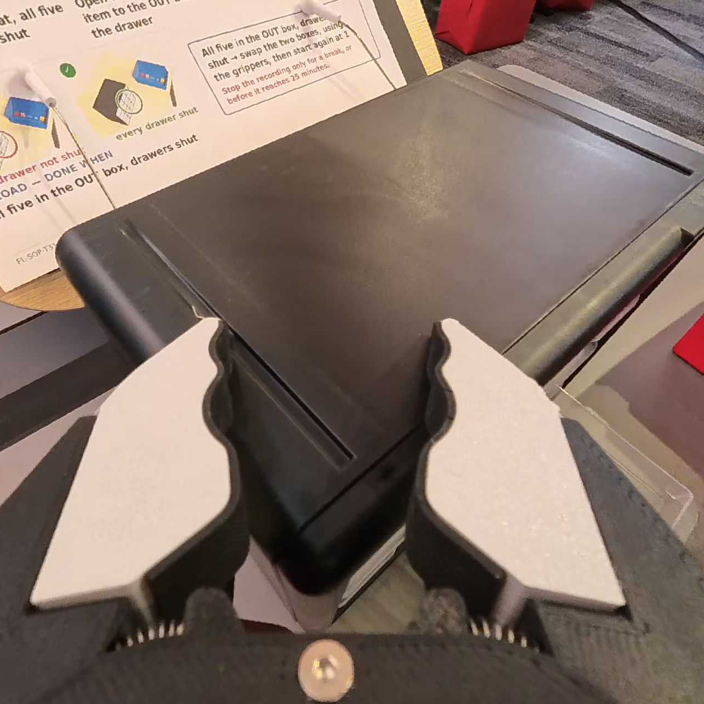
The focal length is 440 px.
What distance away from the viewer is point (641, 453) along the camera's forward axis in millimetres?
359

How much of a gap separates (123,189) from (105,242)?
0.254 feet

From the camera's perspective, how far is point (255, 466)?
0.117 m

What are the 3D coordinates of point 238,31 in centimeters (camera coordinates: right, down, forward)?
(-6.8, -18.4, 25.7)

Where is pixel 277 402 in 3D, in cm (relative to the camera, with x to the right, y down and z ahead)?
(-2.3, 1.5, 12.8)

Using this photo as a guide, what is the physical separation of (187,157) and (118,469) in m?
0.214

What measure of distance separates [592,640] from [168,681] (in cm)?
5.1

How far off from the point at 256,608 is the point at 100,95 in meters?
0.309

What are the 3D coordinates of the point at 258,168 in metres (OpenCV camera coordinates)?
(-0.042, -0.080, 0.194)

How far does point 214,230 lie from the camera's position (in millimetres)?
169

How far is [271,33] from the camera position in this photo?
26.8cm

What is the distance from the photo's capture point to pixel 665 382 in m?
0.412

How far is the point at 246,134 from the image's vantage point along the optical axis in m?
0.259

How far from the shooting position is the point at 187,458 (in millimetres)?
78

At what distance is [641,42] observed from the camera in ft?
8.833

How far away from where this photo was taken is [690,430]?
0.384 m

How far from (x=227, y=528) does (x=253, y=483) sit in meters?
0.048
